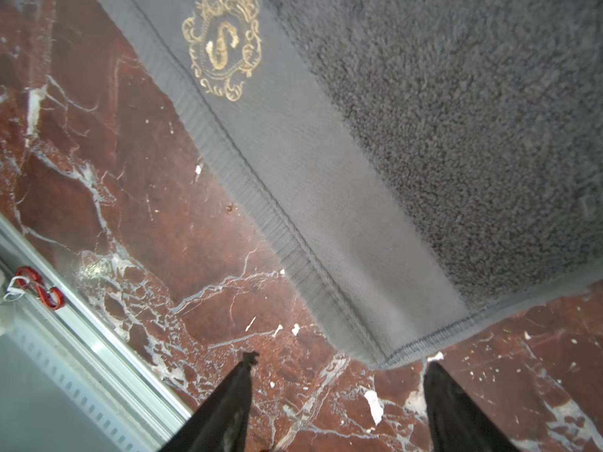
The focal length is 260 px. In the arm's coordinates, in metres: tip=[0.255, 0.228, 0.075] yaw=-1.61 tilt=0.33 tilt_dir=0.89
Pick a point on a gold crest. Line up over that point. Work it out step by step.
Gold crest: pixel (222, 49)
Where the gripper would land: (360, 287)
Offset right in the picture ~ -0.077 m
Offset up in the picture ~ 0.123 m
Picture right, in the arm's axes = (cos(yaw), sin(yaw)) = (cos(-1.61), sin(-1.61)) = (-0.039, -0.999)
Picture up, in the arm's axes = (-sin(yaw), cos(yaw)) = (0.999, -0.039)
Move = offset right * picture right + offset up * picture up = -0.077 * (-0.039, -0.999) + 0.123 * (0.999, -0.039) = (0.126, 0.072) m
New position = tip + move = (0.255, 0.228) + (0.126, 0.072) = (0.381, 0.300) m
Distance to move = sqrt(0.126**2 + 0.072**2) = 0.145 m
Lined up before the move (within 0.02 m)? 0.145 >= 0.02, so no
